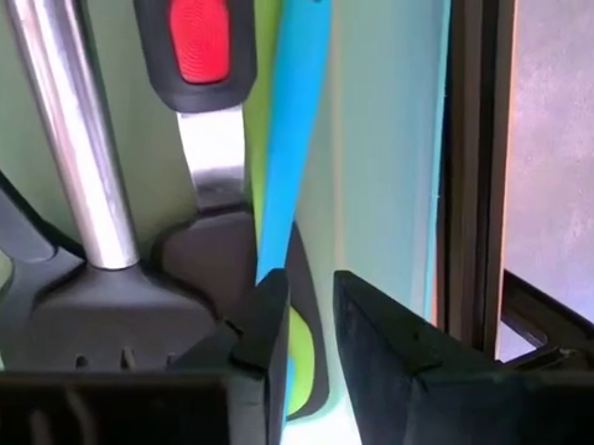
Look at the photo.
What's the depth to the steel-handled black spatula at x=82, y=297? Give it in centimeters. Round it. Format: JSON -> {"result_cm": 15}
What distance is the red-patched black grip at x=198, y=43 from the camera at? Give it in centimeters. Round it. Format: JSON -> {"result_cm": 9}
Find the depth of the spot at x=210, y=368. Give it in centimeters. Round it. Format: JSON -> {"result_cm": 6}
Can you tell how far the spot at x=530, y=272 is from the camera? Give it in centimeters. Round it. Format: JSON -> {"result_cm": 131}
